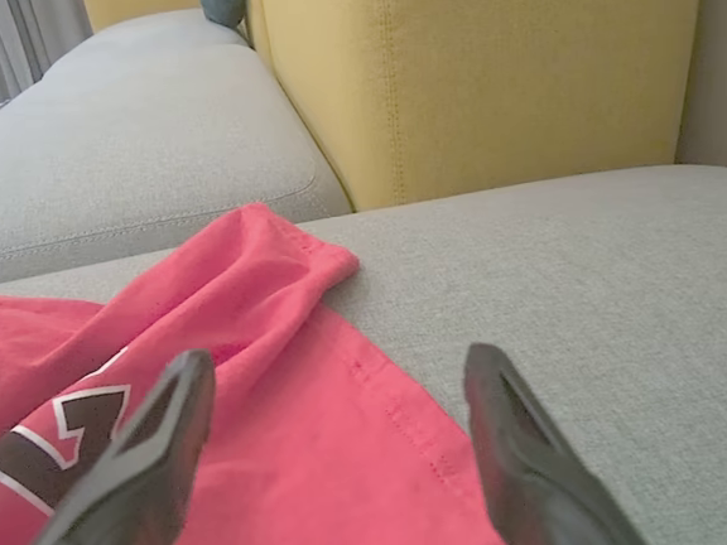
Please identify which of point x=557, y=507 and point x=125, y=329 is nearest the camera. That's point x=557, y=507.
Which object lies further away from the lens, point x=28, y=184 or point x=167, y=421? The farther one is point x=28, y=184.
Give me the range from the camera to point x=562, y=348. The depth is 26.9cm.
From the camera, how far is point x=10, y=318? Approximately 23.5cm.
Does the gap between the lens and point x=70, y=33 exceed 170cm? yes
